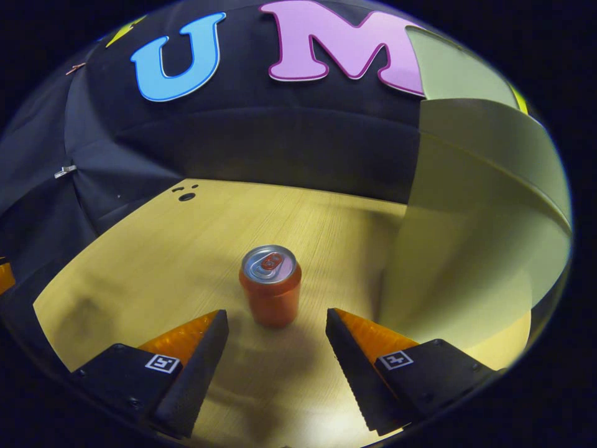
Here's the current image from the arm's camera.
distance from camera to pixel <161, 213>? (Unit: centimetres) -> Roughly 47.2 cm.
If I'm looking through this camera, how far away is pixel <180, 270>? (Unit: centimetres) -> 29.9 cm, roughly.
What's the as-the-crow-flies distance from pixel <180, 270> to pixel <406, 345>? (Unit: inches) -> approx 13.7 in
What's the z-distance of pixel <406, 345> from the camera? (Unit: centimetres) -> Approximately 8.1 cm.
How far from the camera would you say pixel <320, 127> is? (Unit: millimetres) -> 382 mm from the camera.
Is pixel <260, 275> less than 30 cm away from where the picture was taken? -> Yes.
